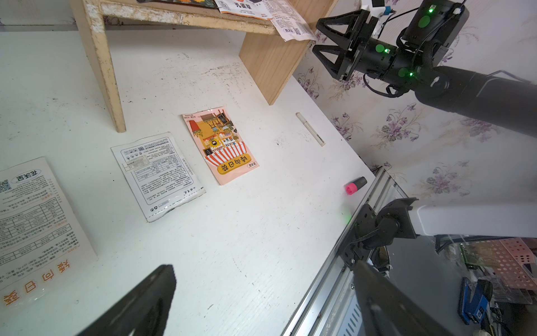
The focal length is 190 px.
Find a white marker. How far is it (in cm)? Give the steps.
Position in the image: (301, 118)
Edge pixels: (296, 112), (324, 145)
Span in pixels = √((324 - 296)² + (145 - 112)²) = 43 px
True span ≈ 13.4 cm
Depth = focal length · true span / span in pixels = 190 · 13.4 / 43 = 59.2 cm
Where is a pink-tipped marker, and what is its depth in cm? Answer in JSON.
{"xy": [351, 188], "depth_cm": 55.8}
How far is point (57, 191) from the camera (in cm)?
27.6
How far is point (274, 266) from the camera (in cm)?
37.2
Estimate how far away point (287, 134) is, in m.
0.558
